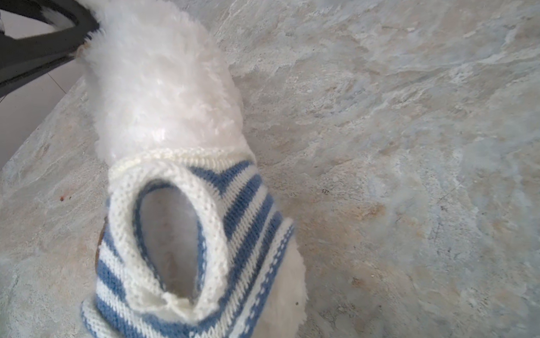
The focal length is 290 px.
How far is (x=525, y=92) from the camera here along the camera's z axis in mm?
309

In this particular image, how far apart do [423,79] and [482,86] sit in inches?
1.80

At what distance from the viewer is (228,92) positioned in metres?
0.17

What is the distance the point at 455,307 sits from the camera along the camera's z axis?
0.712 ft

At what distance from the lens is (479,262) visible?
23.3 cm

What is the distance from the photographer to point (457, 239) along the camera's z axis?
24.4 cm

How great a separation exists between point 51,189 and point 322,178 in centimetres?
37.9

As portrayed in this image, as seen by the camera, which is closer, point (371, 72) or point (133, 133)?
point (133, 133)

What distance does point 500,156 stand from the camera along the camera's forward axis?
10.95 inches

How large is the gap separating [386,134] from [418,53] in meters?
0.10

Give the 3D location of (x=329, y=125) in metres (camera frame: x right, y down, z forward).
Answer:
(0.057, -0.039, 0.333)

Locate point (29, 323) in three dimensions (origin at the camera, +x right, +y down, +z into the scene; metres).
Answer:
(-0.270, 0.159, 0.261)

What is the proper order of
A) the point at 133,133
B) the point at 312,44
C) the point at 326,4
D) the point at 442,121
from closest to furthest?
1. the point at 133,133
2. the point at 442,121
3. the point at 312,44
4. the point at 326,4

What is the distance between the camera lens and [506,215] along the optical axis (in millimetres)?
250

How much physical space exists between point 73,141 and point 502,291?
52.5cm

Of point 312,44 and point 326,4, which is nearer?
point 312,44

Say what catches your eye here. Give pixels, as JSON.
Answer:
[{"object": "blue-and-white striped shirt", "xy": [243, 221]}]

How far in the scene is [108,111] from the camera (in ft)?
0.55
